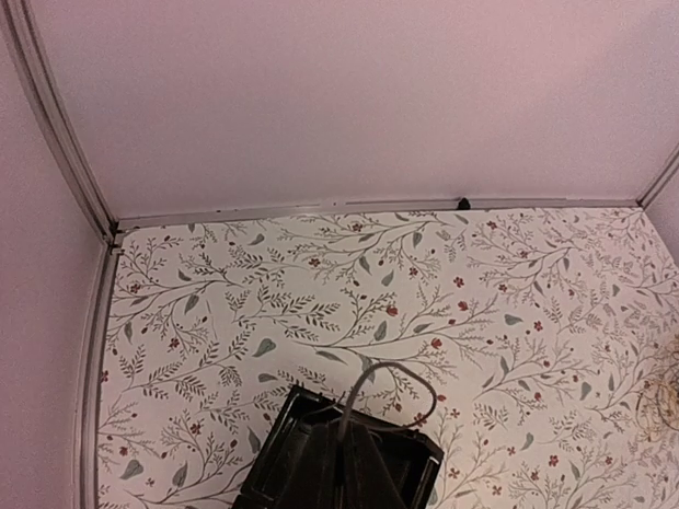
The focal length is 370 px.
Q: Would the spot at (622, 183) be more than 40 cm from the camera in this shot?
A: yes
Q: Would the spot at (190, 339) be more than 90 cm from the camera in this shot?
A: no
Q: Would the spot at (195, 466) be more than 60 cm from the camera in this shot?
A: no
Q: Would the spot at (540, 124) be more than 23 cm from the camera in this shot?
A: yes
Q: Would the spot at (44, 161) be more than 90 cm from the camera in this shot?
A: no
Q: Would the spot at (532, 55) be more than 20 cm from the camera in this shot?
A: yes
